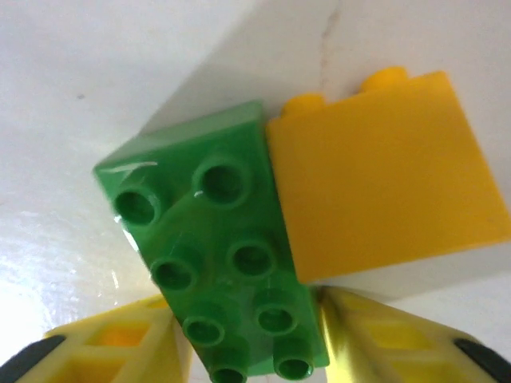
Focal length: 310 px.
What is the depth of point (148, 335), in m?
0.065
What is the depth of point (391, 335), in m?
0.072
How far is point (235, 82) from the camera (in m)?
0.066
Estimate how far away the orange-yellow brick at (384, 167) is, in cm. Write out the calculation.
True size ≈ 3.0 cm
Edges: (278, 191), (477, 147)
Apparent size = √((477 - 278)² + (191 - 147)²) = 204 px
Distance from the camera = focal length × true size / apparent size = 310 × 3.0 / 204 = 4.6 cm
